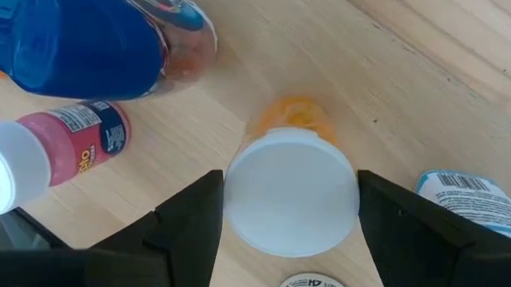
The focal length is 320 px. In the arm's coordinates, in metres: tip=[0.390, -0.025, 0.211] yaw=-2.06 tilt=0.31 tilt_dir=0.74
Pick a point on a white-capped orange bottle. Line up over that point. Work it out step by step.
White-capped orange bottle: pixel (290, 112)
Spot straight below the gripper: (292, 182)
Gap right in the image ≈ -0.011 m
Gap up in the image ≈ 0.014 m
Image right, in the arm's axes = (cos(yaw), sin(yaw)) = (cos(-2.06), sin(-2.06)) = (-0.470, -0.883)
Image up, in the arm's axes = (-sin(yaw), cos(yaw)) = (0.883, -0.470)
Move = gap right · image right + gap up · image up = -0.011 · (-0.470, -0.883) + 0.014 · (0.883, -0.470) = (0.018, 0.003) m
Goal = tip + move = (0.390, -0.025) + (0.018, 0.003) = (0.408, -0.022) m
Length of the move = √(0.018² + 0.003²) = 0.018 m
Lined up before the move (within 0.02 m)? 0.018 < 0.02, so yes
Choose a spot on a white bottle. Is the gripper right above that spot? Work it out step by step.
White bottle: pixel (476, 201)
Spot straight below the gripper: (292, 182)
Gap right in the image ≈ 0.068 m
Gap up in the image ≈ -0.016 m
Image right, in the arm's axes = (cos(yaw), sin(yaw)) = (cos(-2.06), sin(-2.06)) = (-0.470, -0.883)
Image up, in the arm's axes = (-sin(yaw), cos(yaw)) = (0.883, -0.470)
Move = gap right · image right + gap up · image up = 0.068 · (-0.470, -0.883) + (-0.016) · (0.883, -0.470) = (-0.046, -0.053) m
Goal = tip + move = (0.390, -0.025) + (-0.046, -0.053) = (0.344, -0.078) m
Length of the move = √((-0.046)² + (-0.053)²) = 0.070 m
Lined up (within 0.02 m)? 0.070 ≥ 0.02, so no
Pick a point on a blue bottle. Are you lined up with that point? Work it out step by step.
Blue bottle: pixel (68, 28)
Spot straight below the gripper: (292, 182)
Gap right in the image ≈ -0.060 m
Gap up in the image ≈ 0.049 m
Image right, in the arm's axes = (cos(yaw), sin(yaw)) = (cos(-2.06), sin(-2.06)) = (-0.470, -0.883)
Image up, in the arm's axes = (-sin(yaw), cos(yaw)) = (0.883, -0.470)
Move = gap right · image right + gap up · image up = -0.060 · (-0.470, -0.883) + 0.049 · (0.883, -0.470) = (0.071, 0.030) m
Goal = tip + move = (0.390, -0.025) + (0.071, 0.030) = (0.461, 0.005) m
Length of the move = √(0.071² + 0.030²) = 0.077 m
Lined up (within 0.02 m)? 0.077 ≥ 0.02, so no
